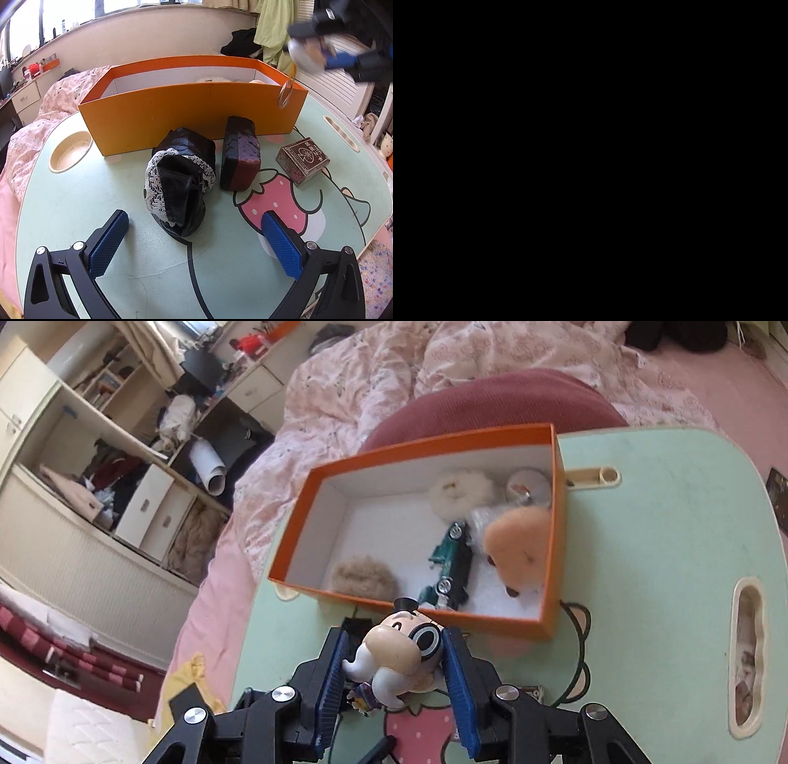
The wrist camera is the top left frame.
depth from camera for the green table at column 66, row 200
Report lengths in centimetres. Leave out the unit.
10.7

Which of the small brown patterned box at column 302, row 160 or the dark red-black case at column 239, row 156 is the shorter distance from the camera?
dark red-black case

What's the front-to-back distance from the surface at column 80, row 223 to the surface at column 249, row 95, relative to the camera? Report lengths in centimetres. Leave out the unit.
3.4

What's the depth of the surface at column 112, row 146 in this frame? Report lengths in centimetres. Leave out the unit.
14.1

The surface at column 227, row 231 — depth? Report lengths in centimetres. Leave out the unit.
10.2

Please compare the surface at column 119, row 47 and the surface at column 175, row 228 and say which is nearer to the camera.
surface at column 175, row 228

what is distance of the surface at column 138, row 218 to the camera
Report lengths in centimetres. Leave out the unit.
10.5

